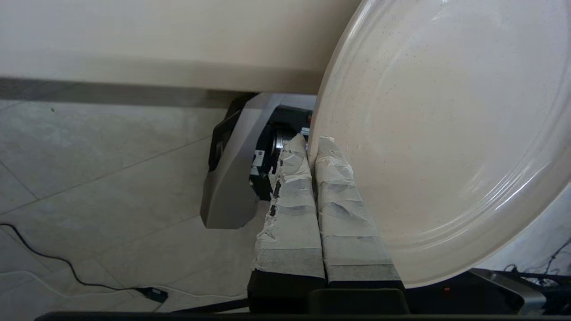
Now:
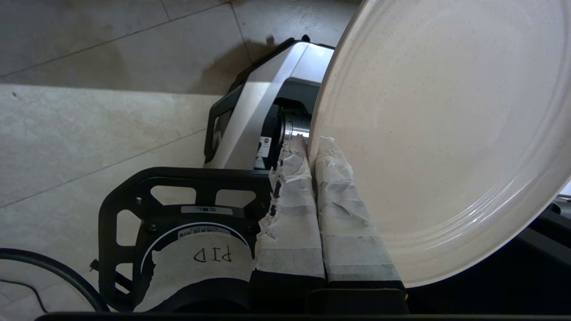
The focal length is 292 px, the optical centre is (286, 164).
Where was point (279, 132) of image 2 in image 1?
[271, 145]
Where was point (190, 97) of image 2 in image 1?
[197, 110]
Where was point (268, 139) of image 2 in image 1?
[262, 152]
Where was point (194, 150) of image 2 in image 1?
[200, 154]
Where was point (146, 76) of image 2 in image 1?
[160, 94]
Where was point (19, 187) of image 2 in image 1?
[56, 183]
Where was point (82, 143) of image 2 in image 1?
[106, 148]
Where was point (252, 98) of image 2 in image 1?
[248, 121]
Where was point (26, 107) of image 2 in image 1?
[62, 120]
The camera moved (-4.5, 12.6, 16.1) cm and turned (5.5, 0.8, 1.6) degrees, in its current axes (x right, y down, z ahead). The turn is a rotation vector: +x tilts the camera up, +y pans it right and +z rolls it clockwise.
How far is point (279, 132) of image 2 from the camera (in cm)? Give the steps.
In image 1: (271, 145)
Lens distortion: small
Without the rotation = (271, 145) rotated by (-5.5, -0.8, -1.6) degrees = (267, 174)
Shift in y = 174 - 132 = 42 px
Pixels from centre = 174 - 164 = 10 px
Depth = (focal length * move down - pixels from centre * move ahead) / shift = (292 * 12.6 - 10 * 16.1) / 42 = (3679.2 - 161) / 42 = 3518.2 / 42 = 83.8 cm
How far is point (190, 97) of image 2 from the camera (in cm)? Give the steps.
In image 1: (197, 110)
Lens distortion: small
Without the rotation = (197, 110) rotated by (-5.5, -0.8, -1.6) degrees = (193, 141)
Shift in y = 141 - 97 = 44 px
Pixels from centre = 141 - 164 = -23 px
Depth = (focal length * move down - pixels from centre * move ahead) / shift = (292 * 12.6 - (-23) * 16.1) / 44 = (3679.2 - (-370.3)) / 44 = 4049.5 / 44 = 92.0 cm
